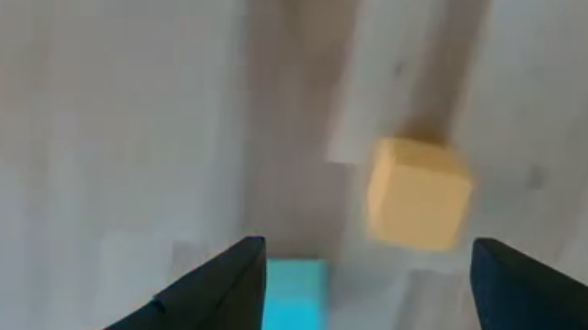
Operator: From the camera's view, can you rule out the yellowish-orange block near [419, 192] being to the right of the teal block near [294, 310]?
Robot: no
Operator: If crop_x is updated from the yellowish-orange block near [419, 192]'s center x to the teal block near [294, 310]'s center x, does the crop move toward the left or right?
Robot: left
